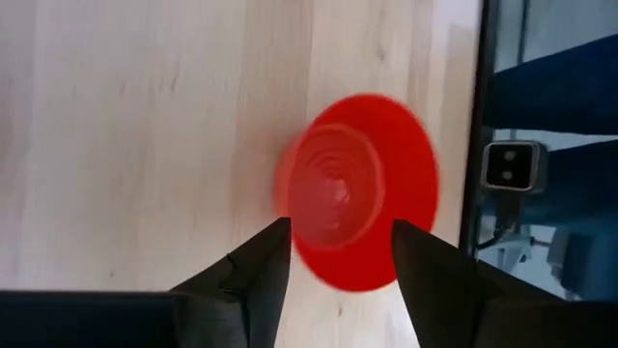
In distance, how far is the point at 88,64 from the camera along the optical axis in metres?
0.155

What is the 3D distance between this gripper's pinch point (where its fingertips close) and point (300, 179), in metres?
0.115

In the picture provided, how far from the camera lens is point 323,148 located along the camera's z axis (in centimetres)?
22.9

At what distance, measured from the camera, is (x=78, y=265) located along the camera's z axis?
0.157 metres

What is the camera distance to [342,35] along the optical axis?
0.234m

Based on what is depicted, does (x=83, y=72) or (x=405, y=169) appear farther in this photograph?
(x=405, y=169)

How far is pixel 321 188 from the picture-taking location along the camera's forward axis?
0.231 meters

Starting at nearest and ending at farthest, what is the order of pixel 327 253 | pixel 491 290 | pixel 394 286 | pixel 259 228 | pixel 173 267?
pixel 491 290 → pixel 173 267 → pixel 259 228 → pixel 327 253 → pixel 394 286

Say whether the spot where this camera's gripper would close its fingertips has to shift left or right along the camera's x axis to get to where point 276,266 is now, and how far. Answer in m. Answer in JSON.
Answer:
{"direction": "left", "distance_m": 0.019}

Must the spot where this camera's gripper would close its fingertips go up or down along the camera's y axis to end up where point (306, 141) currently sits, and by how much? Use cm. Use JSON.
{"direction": "up", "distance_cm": 4.4}

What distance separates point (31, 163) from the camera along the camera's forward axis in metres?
0.146

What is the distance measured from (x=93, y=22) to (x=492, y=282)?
19.9 cm

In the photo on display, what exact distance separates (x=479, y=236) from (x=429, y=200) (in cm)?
15.0

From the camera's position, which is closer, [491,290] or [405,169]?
[491,290]

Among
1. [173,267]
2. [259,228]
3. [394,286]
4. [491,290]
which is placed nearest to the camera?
[491,290]

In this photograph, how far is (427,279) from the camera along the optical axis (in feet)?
0.260

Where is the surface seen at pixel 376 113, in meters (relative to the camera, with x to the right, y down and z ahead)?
(0.044, -0.044, 0.215)

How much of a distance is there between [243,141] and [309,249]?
0.291 ft

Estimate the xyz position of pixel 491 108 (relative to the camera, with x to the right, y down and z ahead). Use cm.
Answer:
(19.6, -7.4, 33.7)

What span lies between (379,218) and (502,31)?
269 millimetres

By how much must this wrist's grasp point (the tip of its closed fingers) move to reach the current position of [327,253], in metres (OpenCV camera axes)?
(0.002, 0.037, 0.121)

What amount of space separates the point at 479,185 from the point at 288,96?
23.3cm

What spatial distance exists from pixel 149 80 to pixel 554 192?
15.13 inches

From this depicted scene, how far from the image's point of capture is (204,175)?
18.8 centimetres

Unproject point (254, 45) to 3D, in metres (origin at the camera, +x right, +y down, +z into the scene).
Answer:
(-0.037, -0.084, 0.199)

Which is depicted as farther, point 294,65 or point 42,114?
point 294,65

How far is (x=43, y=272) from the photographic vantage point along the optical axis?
15.0cm
